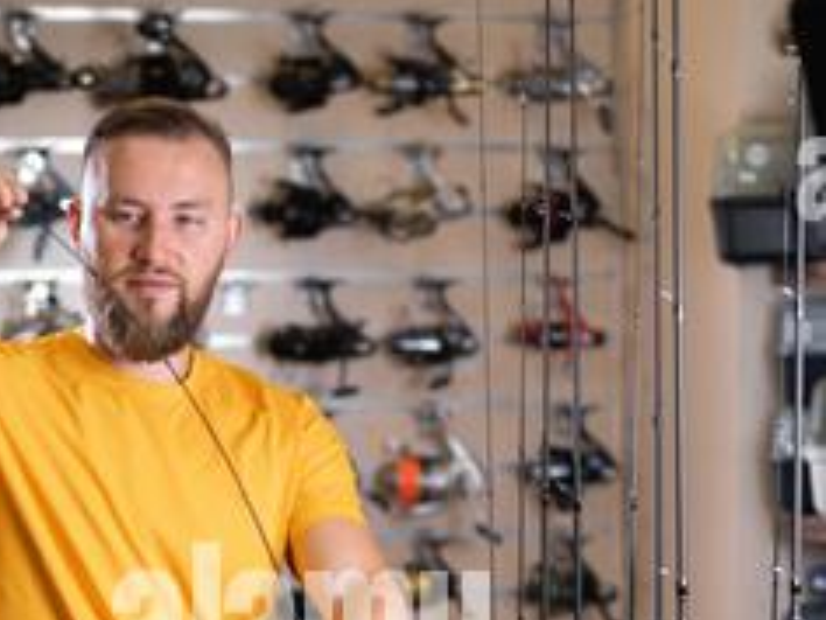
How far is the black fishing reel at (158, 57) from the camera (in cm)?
547.7
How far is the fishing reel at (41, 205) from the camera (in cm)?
534.4
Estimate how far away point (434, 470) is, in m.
5.609
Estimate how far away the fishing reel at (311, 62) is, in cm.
554.3
